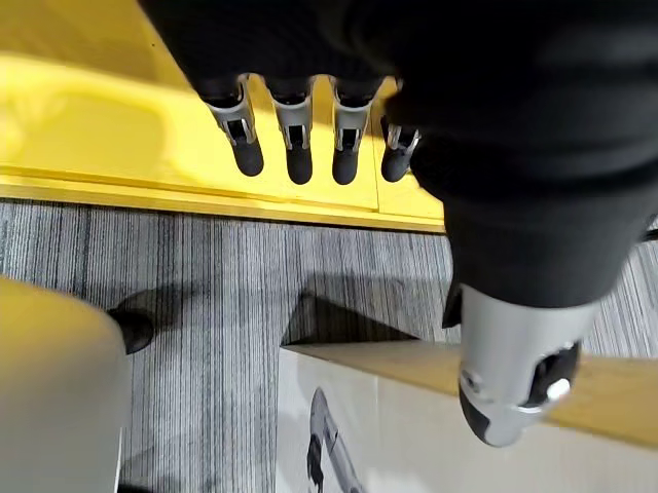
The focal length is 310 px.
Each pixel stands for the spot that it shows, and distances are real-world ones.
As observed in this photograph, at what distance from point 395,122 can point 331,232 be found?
512mm

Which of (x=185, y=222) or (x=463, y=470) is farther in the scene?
(x=185, y=222)

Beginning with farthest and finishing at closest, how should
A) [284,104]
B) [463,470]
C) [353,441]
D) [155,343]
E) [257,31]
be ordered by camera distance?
[155,343], [353,441], [463,470], [284,104], [257,31]

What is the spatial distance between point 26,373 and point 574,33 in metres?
0.170

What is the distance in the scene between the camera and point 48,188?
29.7 cm

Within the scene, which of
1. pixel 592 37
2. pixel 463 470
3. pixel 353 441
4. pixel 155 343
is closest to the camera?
pixel 592 37

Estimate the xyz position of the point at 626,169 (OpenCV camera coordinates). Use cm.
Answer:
(3.8, -1.1, 4.1)

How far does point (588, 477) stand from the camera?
131 millimetres

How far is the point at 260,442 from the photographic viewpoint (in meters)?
0.487

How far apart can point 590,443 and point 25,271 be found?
59.8 centimetres

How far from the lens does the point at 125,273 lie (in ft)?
1.498

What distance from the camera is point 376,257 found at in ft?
1.976

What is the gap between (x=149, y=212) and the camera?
19.06 inches

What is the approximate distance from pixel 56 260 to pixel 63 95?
24.1 centimetres

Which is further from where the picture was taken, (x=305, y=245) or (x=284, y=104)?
(x=305, y=245)

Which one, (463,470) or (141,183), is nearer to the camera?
(463,470)

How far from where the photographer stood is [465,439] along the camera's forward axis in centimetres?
18.3

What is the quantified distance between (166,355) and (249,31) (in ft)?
1.657

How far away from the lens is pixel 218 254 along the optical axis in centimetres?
50.9

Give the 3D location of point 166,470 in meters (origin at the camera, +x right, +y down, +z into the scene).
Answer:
(-0.249, 0.308, 0.439)

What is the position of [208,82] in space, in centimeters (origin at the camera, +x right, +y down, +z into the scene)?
(-3.8, -5.0, 9.0)

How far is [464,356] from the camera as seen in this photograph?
86 mm

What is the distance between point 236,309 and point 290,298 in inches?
3.51
